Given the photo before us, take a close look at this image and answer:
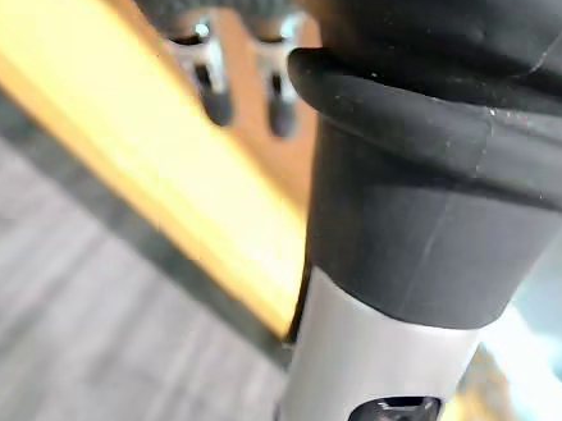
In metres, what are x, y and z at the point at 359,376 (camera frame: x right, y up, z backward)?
(0.018, -0.039, -0.090)

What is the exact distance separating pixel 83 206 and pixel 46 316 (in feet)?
0.494

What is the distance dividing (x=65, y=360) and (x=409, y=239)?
527mm

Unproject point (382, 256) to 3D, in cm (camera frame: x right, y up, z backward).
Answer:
(2.0, -0.9, -7.6)

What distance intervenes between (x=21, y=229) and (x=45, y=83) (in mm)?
201

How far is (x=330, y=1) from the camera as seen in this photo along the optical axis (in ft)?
0.205

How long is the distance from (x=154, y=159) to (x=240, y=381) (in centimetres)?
43.4

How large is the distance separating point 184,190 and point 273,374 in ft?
1.487

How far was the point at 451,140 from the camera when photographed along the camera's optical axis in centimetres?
6.0

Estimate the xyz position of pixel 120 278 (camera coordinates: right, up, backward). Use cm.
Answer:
(-22.9, -9.7, -55.9)

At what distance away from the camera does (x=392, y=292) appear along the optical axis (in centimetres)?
7.7

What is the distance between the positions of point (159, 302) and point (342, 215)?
1.871 feet

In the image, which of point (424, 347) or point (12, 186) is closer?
point (424, 347)

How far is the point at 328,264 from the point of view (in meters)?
0.085

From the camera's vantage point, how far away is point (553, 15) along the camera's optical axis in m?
0.050

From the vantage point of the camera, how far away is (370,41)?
0.204 feet

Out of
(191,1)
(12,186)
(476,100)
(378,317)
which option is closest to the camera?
(476,100)

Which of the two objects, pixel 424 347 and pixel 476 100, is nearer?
pixel 476 100

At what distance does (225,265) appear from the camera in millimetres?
488

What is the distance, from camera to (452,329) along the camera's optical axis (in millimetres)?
79

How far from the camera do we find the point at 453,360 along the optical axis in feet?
0.279

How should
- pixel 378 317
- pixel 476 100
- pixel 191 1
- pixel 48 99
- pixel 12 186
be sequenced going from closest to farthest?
pixel 476 100, pixel 378 317, pixel 191 1, pixel 48 99, pixel 12 186

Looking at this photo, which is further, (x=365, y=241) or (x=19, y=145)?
(x=19, y=145)
